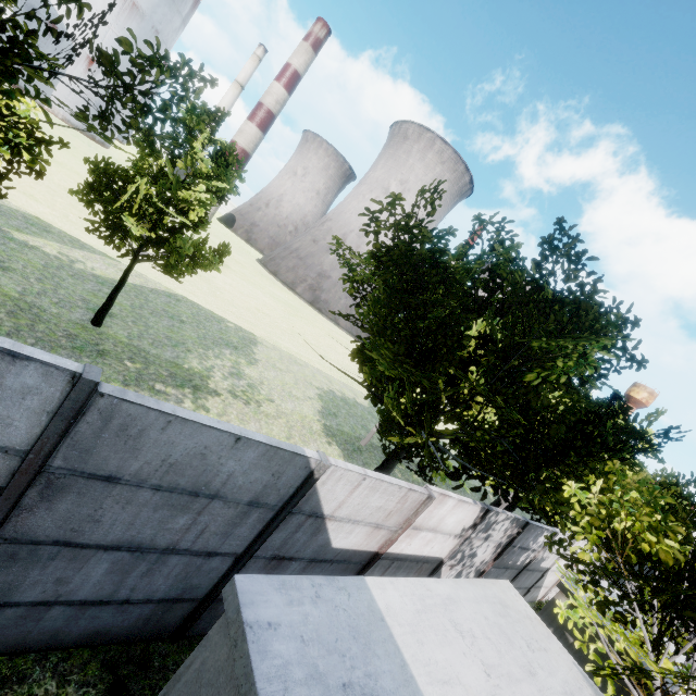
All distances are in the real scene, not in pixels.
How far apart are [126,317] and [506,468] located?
544 inches

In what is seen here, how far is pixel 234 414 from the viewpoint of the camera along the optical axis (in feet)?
40.6

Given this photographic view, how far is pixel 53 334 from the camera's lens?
9602 millimetres

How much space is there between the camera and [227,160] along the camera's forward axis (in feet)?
35.5

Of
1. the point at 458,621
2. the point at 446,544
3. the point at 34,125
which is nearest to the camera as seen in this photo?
the point at 458,621

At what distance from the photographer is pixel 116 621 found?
4559 millimetres

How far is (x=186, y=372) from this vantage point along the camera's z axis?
41.8ft

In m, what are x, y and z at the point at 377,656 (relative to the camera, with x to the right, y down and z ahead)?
(0.25, 2.55, 2.88)

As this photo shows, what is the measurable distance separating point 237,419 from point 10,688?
27.9 feet

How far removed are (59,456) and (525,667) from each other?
222 inches

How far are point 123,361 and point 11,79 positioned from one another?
8366mm

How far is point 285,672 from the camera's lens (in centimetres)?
228

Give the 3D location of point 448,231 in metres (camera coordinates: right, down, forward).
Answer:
(2.14, -2.48, 7.39)

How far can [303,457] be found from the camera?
4.54m

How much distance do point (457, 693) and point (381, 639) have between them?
33.9 inches

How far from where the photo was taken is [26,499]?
3221 mm

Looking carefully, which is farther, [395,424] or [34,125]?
[395,424]

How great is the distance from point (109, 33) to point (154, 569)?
3397 inches

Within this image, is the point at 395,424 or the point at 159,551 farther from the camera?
the point at 395,424

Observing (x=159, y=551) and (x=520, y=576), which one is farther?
(x=520, y=576)

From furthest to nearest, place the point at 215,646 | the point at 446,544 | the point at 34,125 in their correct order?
the point at 446,544 > the point at 34,125 > the point at 215,646

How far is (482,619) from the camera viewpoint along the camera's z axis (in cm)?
445

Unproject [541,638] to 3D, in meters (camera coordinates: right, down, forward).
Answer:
(2.80, 4.22, 5.05)
